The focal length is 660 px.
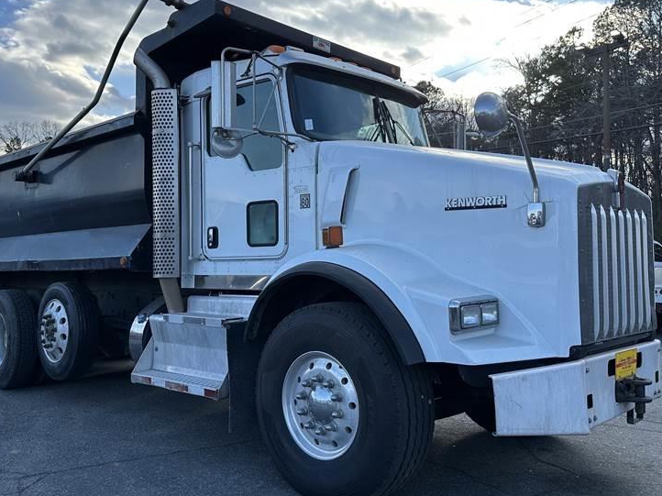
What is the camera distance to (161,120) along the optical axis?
17.4ft

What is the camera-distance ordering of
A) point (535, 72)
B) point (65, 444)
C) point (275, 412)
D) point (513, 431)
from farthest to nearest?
1. point (535, 72)
2. point (65, 444)
3. point (275, 412)
4. point (513, 431)

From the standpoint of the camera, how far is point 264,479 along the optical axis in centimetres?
421

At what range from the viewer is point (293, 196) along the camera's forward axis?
14.7 feet

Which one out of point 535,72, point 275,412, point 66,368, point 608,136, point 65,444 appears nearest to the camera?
point 275,412

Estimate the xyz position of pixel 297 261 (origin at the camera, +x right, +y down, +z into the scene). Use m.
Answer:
(-0.20, 0.08, 4.01)

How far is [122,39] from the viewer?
218 inches

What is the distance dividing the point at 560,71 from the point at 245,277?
103ft

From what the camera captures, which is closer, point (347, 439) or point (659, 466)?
point (347, 439)

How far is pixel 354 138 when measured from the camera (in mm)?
4703

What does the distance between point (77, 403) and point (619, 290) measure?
5.07 metres

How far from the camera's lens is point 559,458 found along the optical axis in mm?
4619

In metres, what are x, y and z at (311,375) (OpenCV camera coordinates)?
(-0.11, 0.73, 3.81)

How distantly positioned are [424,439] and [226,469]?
5.20 feet

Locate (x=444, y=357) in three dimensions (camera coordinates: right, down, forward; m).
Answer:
(0.56, 0.54, 3.31)

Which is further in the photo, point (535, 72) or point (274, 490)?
point (535, 72)

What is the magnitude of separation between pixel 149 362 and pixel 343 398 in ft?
6.96

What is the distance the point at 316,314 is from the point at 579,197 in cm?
154

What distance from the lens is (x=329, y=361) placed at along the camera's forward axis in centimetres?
377

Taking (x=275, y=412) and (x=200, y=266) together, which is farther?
(x=200, y=266)

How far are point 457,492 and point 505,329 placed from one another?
1.14 metres

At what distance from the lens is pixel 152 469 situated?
4.40 metres

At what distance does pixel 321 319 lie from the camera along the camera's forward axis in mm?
3760
